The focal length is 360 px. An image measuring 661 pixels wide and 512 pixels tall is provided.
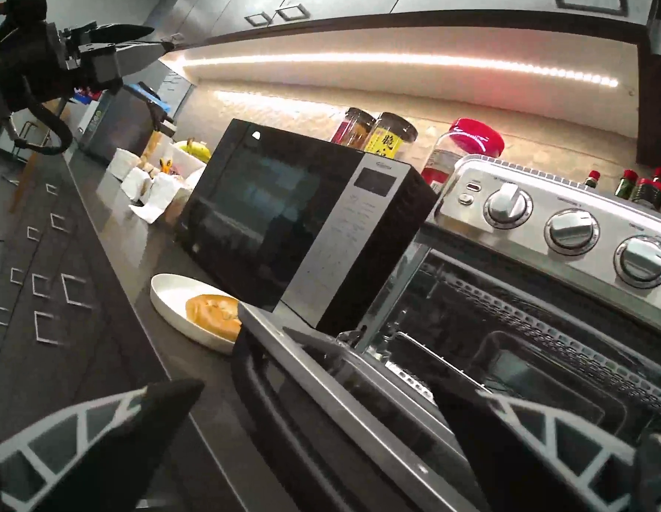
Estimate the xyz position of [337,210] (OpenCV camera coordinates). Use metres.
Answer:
(0.011, -0.067, 0.520)

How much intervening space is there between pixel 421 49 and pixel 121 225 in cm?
73.6

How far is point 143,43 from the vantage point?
327 millimetres

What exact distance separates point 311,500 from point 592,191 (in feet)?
1.254

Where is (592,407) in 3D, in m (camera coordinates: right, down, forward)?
(0.237, 0.133, 0.291)

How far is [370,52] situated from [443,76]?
0.203m

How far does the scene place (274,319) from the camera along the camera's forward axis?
33.8 centimetres

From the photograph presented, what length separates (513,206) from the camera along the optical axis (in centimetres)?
37.3

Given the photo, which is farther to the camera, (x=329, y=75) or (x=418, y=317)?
(x=329, y=75)

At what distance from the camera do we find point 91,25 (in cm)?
35.8

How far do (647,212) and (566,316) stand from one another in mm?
127

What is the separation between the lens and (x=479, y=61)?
0.736 meters

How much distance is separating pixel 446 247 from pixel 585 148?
0.526 meters

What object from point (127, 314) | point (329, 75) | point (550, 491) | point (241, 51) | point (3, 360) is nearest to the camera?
point (550, 491)

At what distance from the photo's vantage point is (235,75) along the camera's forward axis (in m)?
1.713

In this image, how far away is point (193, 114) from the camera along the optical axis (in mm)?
2045

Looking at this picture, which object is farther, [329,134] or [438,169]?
[329,134]

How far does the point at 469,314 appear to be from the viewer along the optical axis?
387mm

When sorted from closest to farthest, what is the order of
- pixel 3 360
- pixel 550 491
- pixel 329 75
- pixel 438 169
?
pixel 550 491 → pixel 438 169 → pixel 3 360 → pixel 329 75

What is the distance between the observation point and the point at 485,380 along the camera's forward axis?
355 millimetres

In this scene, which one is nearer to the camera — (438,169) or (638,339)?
(638,339)

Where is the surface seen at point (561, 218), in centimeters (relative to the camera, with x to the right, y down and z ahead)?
(22.4, -3.9, 34.0)

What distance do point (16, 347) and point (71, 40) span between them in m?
0.801
